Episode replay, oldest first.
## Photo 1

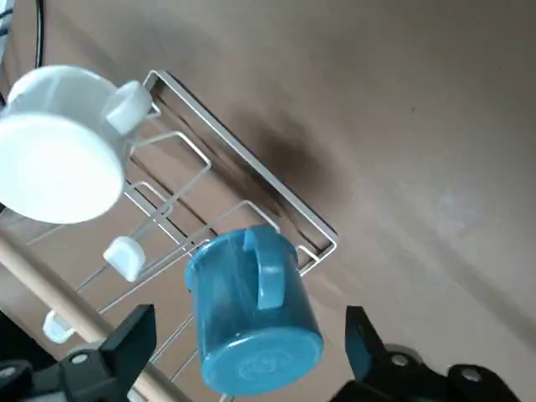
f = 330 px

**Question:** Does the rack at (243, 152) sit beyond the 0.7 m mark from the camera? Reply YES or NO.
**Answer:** NO

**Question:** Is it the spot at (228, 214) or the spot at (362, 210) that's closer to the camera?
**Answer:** spot at (362, 210)

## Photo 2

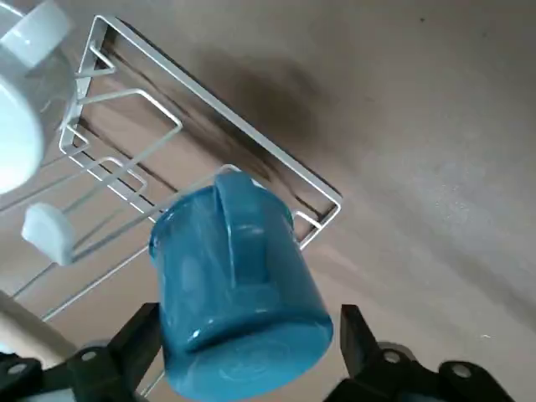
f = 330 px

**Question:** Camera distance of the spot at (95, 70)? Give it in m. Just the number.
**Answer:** 0.266

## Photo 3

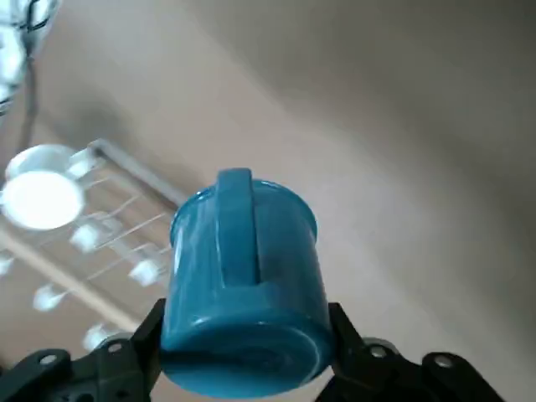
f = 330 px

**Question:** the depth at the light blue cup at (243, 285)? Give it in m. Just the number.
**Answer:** 0.109

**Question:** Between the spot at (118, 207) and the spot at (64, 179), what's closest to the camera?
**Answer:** spot at (64, 179)

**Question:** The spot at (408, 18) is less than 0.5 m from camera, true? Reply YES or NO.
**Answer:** YES

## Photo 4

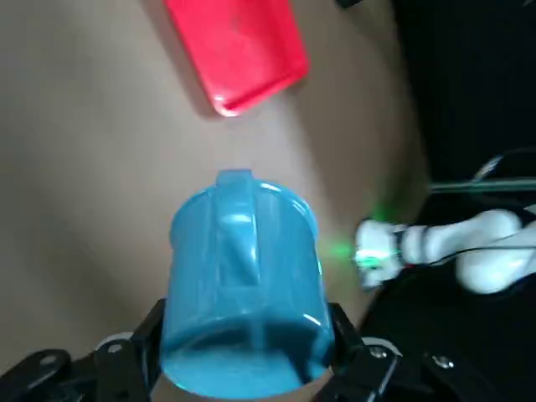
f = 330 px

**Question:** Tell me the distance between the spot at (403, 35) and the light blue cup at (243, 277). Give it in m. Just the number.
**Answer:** 1.418

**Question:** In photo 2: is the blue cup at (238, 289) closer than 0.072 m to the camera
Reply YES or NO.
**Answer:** NO

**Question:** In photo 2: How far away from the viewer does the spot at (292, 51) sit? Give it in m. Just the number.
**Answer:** 0.218

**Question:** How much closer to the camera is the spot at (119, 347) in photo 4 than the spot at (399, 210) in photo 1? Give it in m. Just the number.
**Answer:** 0.174

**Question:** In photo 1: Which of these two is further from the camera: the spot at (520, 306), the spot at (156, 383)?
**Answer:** spot at (520, 306)

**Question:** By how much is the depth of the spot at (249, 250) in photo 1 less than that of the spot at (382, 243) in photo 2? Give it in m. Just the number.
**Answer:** 0.079

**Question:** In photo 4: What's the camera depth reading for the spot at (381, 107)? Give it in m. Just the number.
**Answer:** 1.153

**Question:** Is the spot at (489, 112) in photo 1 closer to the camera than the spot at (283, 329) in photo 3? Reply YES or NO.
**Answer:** NO

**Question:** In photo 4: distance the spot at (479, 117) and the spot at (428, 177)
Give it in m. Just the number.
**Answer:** 0.331

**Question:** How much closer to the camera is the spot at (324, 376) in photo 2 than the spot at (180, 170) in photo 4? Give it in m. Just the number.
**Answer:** 0.236

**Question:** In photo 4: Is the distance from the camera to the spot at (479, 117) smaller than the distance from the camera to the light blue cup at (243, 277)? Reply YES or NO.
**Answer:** NO

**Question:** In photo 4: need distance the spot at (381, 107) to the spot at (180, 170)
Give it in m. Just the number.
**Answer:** 0.847

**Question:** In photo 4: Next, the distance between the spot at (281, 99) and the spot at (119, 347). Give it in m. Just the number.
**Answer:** 0.742

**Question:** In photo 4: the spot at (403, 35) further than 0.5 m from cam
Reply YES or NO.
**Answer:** YES

